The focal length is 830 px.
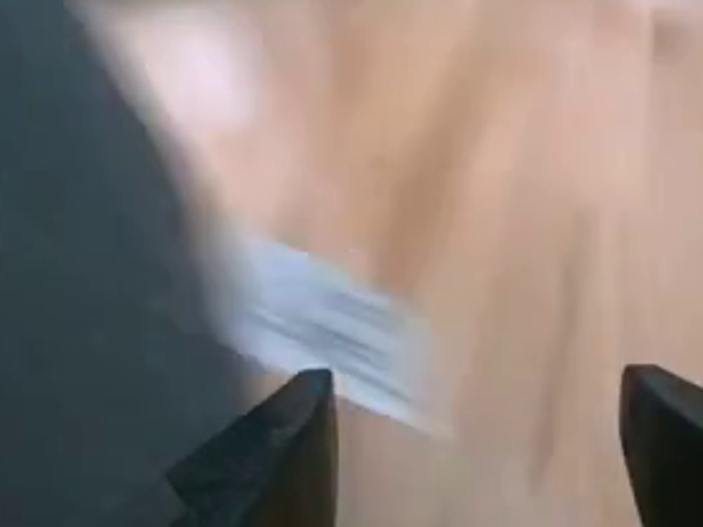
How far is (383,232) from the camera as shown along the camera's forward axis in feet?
0.982

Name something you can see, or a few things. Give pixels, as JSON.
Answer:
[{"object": "tag", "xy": [327, 324]}]

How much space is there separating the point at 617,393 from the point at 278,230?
0.156 meters

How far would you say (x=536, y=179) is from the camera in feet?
0.963

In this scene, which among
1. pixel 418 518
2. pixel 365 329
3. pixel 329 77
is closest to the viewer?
pixel 418 518

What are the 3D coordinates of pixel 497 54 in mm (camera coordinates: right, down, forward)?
(68, -96, 377)

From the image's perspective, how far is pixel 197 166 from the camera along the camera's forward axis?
388mm

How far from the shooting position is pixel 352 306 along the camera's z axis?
0.891 feet

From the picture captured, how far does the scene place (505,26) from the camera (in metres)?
0.398

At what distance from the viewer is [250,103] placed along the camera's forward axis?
0.425 m

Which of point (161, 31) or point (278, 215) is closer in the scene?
point (278, 215)

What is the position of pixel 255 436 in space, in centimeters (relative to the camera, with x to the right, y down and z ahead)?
(-0.9, 1.7, 8.3)

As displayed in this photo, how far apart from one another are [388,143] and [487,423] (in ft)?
0.530

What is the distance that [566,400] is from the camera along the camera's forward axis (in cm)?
21.4

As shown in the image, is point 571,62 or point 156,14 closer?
point 571,62

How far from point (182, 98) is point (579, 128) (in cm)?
23.8

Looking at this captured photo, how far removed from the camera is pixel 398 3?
46.2 cm
